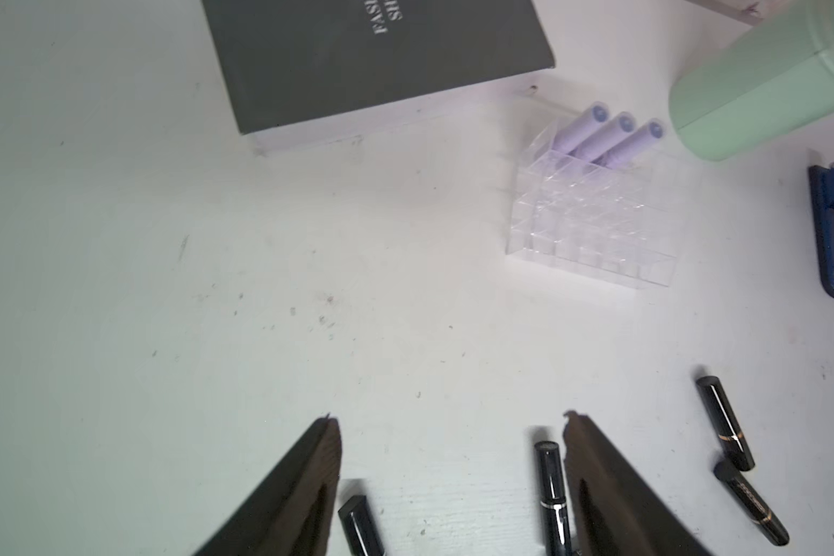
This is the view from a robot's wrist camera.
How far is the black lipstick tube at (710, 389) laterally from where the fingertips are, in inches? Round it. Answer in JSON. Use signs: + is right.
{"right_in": 10}
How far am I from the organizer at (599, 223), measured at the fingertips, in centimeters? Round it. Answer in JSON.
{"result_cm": 31}
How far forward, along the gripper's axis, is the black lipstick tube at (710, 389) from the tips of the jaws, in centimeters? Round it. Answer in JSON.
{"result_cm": 18}
